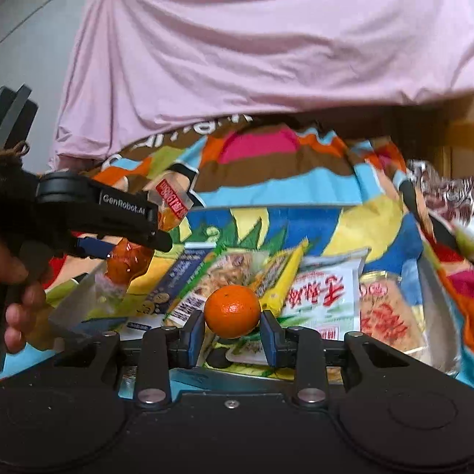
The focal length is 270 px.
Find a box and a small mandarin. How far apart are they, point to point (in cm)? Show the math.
Box: at (429, 288), depth ≈ 17.8 cm
Small mandarin: at (232, 309), depth ≈ 13.6 cm
Gap in the image plane ≈ 16.0 cm
Depth gap = 17.8 - 13.6 = 4.2 cm
Distance = √(gap in the image plane² + depth gap²) = √(16.0² + 4.2²) = 16.5 cm
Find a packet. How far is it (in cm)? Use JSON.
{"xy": [128, 264], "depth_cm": 23.2}
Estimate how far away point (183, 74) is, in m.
0.611
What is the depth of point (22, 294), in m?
0.145
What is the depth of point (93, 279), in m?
0.302
